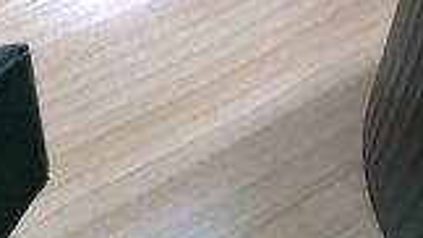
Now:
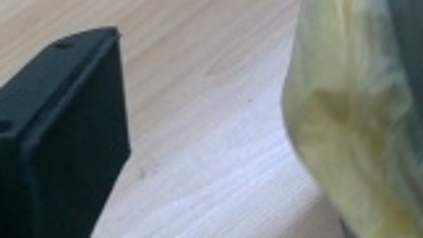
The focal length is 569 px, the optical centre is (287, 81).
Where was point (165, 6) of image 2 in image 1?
[297, 64]
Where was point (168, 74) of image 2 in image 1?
[296, 177]
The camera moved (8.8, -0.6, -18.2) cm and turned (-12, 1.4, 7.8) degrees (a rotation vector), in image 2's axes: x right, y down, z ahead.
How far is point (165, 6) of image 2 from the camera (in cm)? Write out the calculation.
Match in image 1: (297, 64)
Lens distortion: small
Without the rotation = (297, 64) rotated by (12, -1.4, -7.8) degrees = (272, -58)
Shift in x = 272 - 165 = 107 px
Pixels from centre = 272 - 287 = -15 px
Depth = (focal length · move right - pixels from centre · move ahead) / shift = (569 · 8.8 - (-15) · (-18.2)) / 107 = (5007.2 - 273) / 107 = 4734.2 / 107 = 44.2 cm
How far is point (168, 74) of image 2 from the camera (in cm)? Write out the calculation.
Match in image 1: (296, 177)
Lens distortion: small
Without the rotation = (296, 177) rotated by (12, -1.4, -7.8) degrees = (287, 56)
Shift in x = 287 - 168 = 119 px
Pixels from centre = 287 - 287 = 0 px
Depth = (focal length · move right - pixels from centre · move ahead) / shift = (569 · 8.8 - 0 · (-18.2)) / 119 = (5007.2 - 0) / 119 = 5007.2 / 119 = 42.1 cm
